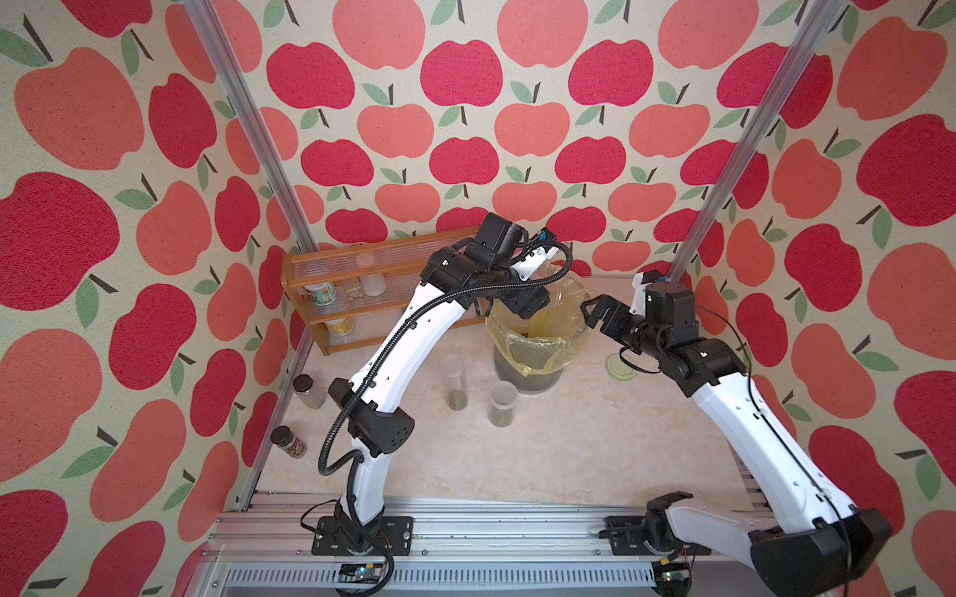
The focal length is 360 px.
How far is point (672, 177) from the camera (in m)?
0.996
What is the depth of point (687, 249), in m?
1.148
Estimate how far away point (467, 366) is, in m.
1.020
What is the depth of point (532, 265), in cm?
62.9
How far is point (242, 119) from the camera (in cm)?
84.2
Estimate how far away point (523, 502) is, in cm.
81.1
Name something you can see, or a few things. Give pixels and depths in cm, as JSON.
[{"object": "white bottle on shelf", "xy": [373, 282], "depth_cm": 96.7}, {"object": "yellow can on shelf", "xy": [339, 330], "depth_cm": 104.4}, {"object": "white printed cup on shelf", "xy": [322, 294], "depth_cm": 93.0}, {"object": "short clear jar with beans", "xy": [503, 404], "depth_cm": 82.7}]
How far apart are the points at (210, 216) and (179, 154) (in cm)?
12.2
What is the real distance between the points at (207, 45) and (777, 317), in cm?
134.7
